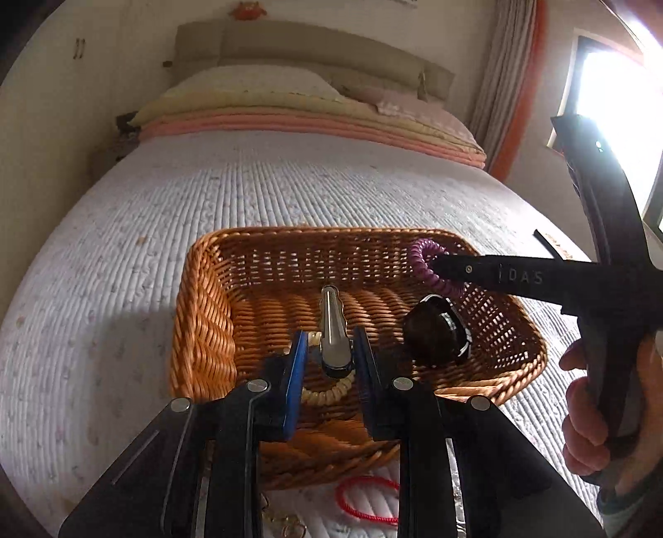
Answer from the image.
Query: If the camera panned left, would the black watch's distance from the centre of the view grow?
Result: Yes.
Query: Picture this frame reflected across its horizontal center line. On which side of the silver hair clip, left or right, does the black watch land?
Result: Right.
